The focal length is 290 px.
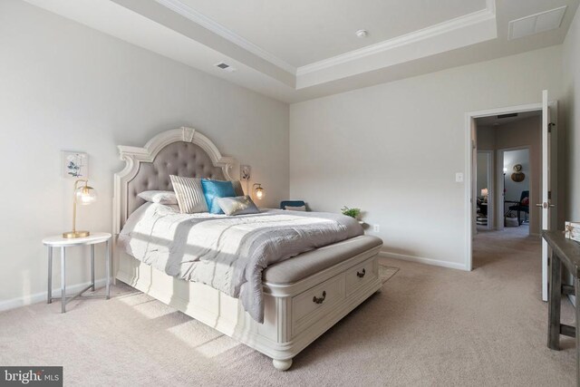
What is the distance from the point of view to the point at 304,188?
519 cm

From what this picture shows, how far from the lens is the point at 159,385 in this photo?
1525 mm

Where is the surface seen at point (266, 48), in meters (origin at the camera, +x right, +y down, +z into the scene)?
(-0.30, -1.88, 3.74)

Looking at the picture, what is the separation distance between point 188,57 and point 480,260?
4.72m

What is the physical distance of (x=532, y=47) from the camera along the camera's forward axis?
3160 millimetres

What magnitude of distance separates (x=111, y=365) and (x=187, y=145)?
2511mm

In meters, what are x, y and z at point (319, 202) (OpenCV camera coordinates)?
(0.51, 0.16, 5.02)

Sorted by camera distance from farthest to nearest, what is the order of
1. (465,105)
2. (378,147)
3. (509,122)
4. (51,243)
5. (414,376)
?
(509,122), (378,147), (465,105), (51,243), (414,376)

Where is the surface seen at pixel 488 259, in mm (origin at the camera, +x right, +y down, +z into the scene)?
(2829, 941, 4105)

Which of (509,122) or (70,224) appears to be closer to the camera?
(70,224)

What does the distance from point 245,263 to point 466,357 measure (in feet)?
4.86

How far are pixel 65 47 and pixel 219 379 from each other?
3135 millimetres

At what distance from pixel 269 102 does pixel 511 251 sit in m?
4.61

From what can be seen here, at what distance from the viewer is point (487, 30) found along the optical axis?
2.99 m

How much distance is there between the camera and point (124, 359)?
175 cm

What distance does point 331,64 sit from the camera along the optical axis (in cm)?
411

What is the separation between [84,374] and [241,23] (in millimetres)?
3344

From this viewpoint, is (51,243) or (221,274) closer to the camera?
(221,274)

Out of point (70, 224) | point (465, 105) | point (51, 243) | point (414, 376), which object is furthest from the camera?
point (465, 105)

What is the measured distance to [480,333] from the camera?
206 centimetres

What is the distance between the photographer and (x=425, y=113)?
392 centimetres

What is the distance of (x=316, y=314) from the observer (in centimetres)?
191

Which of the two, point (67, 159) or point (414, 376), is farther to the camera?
point (67, 159)
